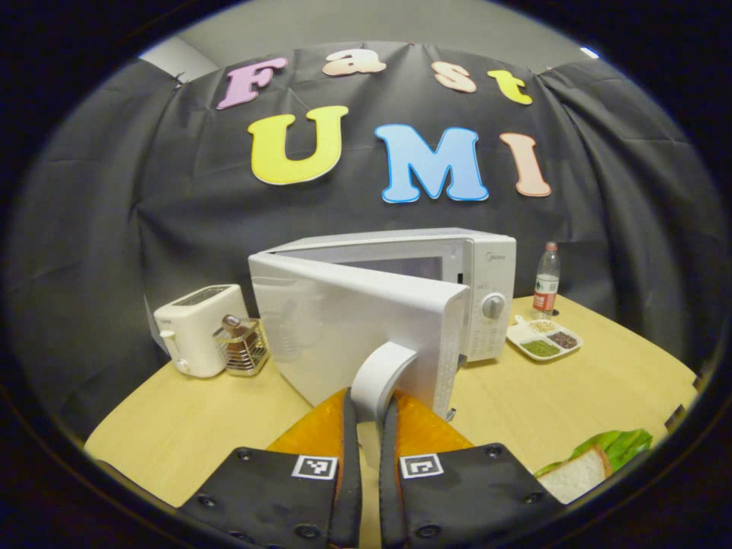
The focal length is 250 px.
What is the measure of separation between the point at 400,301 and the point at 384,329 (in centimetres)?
2.4

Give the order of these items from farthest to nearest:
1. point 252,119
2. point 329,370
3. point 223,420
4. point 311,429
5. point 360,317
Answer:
point 252,119 → point 223,420 → point 329,370 → point 360,317 → point 311,429

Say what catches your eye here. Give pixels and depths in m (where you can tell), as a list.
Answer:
- plastic bottle (546, 278): 0.512 m
- wooden table (587, 396)
- small wire rack (245, 347)
- white microwave (483, 286): 0.359 m
- white toaster (191, 328): 0.374 m

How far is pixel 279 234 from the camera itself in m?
0.713

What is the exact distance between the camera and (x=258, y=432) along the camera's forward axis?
0.902 ft

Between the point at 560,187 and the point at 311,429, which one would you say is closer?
the point at 311,429

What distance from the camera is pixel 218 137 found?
2.048 ft

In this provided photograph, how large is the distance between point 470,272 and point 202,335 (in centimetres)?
51.0

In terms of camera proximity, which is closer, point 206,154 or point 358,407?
point 358,407

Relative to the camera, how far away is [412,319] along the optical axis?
120 millimetres

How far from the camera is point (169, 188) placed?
2.055 feet

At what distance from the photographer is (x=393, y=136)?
0.680 metres

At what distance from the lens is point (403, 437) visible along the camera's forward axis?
8.3cm

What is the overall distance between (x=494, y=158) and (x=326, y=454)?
0.962 m

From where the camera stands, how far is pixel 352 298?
15.4 cm

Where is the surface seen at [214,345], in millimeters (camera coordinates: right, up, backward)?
(-321, -168, -426)

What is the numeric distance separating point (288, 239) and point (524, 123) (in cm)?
108.9

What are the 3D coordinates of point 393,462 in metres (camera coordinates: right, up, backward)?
(0.010, -0.080, -0.065)
